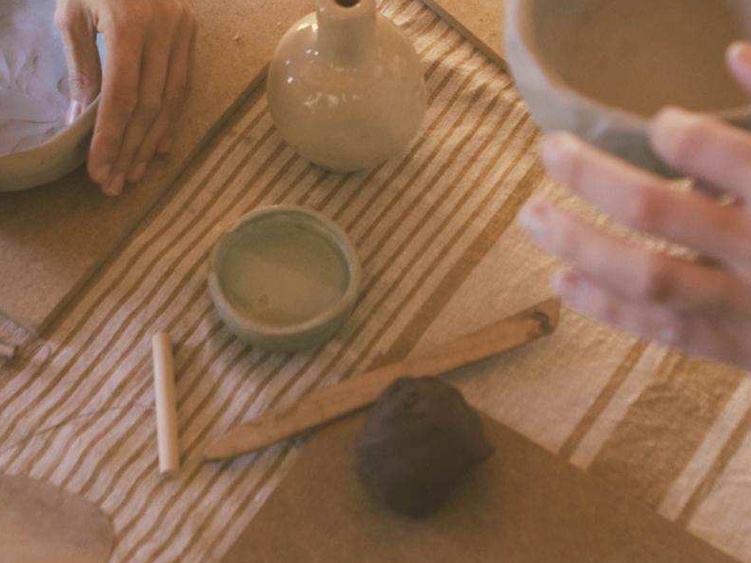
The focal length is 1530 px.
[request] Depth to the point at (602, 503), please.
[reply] The camera is separated from the point at (602, 503) by 72.5 centimetres.
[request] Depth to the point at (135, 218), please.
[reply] The camera is separated from the point at (135, 218) by 81.6 centimetres.
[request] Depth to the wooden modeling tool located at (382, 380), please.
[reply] The camera is separated from the wooden modeling tool located at (382, 380) by 75.8 centimetres.
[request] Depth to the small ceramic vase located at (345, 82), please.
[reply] The camera is separated from the small ceramic vase located at (345, 82) by 78.1 centimetres.
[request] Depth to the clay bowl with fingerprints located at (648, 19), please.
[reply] The camera is separated from the clay bowl with fingerprints located at (648, 19) by 64.7 centimetres.
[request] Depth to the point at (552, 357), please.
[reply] The camera is separated from the point at (552, 357) by 78.0 centimetres.
